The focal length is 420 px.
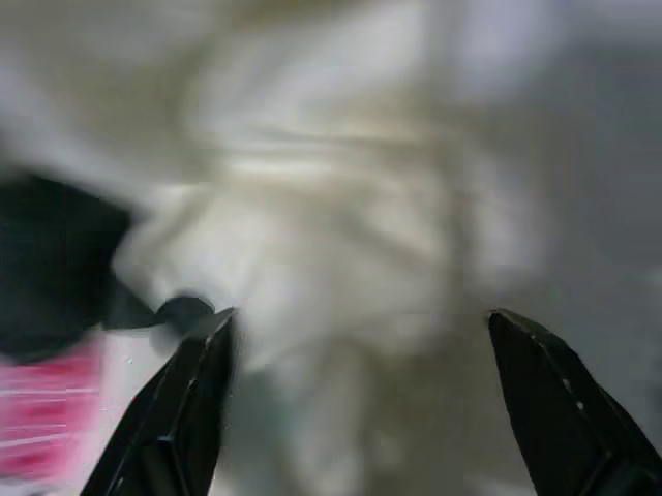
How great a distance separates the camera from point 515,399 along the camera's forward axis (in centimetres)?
9.7

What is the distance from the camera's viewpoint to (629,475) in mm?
68

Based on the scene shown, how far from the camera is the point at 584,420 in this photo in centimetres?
7.2

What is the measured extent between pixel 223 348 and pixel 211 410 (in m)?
0.015

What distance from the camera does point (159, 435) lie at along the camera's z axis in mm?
69

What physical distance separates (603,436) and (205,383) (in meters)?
0.072

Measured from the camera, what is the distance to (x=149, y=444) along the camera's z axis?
68 mm

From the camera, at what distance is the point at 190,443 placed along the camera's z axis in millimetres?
76

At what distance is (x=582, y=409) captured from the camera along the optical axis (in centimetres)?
7.3

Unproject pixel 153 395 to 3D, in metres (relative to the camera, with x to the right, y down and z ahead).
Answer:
(-0.033, 0.027, 0.076)

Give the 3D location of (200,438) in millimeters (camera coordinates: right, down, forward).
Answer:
(-25, 36, 80)

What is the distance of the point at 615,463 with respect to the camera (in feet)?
0.219

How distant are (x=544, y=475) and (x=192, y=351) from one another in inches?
2.98

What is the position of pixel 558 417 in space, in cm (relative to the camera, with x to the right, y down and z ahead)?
(4.3, 3.2, 8.0)

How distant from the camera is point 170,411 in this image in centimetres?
7.3
